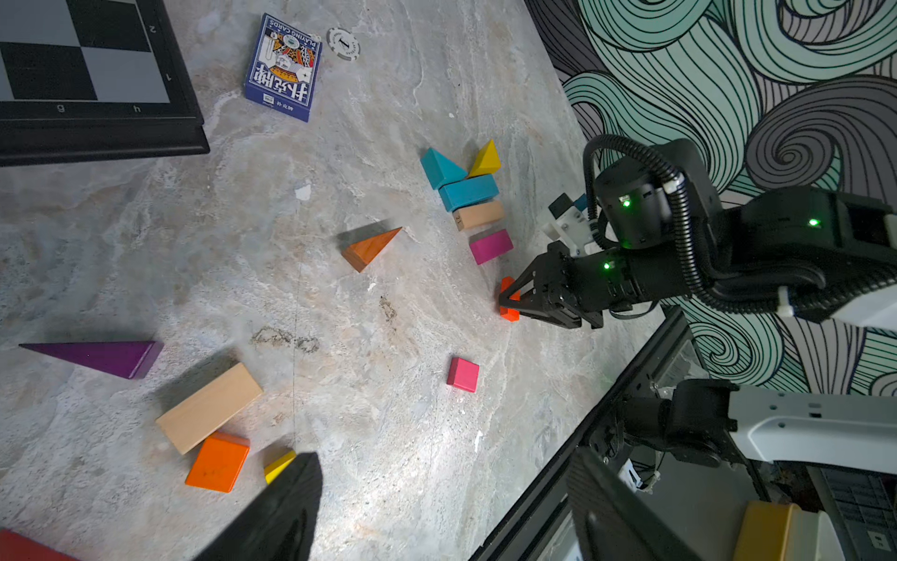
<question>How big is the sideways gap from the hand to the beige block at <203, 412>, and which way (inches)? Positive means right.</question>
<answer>-6.6</answer>
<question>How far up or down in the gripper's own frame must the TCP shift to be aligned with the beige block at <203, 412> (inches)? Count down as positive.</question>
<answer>3.4</answer>
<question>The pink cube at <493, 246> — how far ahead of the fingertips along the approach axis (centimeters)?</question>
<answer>33.6</answer>
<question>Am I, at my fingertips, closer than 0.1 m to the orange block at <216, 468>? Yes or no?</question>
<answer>No.</answer>
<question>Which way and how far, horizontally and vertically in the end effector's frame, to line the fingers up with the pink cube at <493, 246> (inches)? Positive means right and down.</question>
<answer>2.7, 2.3</answer>
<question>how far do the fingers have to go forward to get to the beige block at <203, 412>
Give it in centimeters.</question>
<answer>9.8</answer>
